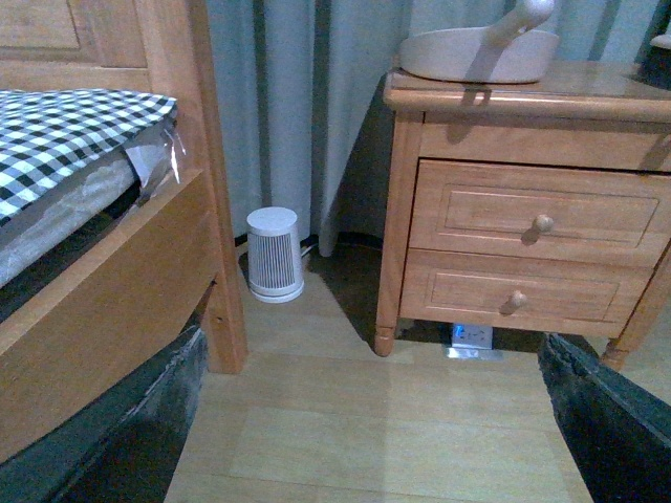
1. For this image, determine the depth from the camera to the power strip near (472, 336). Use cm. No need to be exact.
Approx. 80 cm.
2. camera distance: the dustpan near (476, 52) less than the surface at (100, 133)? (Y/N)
N.
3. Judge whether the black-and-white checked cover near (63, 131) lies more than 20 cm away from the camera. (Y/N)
Y.
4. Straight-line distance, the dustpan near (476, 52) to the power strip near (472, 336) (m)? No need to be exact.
Approx. 0.50 m.
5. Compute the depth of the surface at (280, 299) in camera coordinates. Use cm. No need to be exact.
Approx. 94 cm.
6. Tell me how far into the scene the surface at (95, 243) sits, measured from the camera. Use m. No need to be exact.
Approx. 0.36 m.
